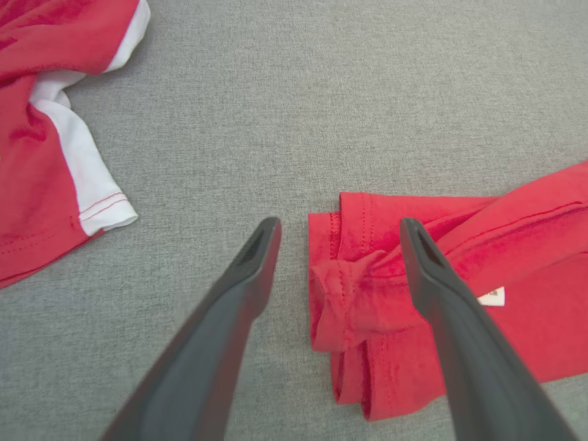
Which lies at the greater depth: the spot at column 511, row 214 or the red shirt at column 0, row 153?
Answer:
the red shirt at column 0, row 153
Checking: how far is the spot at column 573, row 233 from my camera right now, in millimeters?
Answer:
about 149 millimeters
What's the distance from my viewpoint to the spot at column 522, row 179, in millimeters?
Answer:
about 191 millimeters
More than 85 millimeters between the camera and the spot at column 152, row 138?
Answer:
yes
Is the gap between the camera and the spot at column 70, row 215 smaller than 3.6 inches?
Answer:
no
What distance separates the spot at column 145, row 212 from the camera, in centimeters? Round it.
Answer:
about 18 centimeters
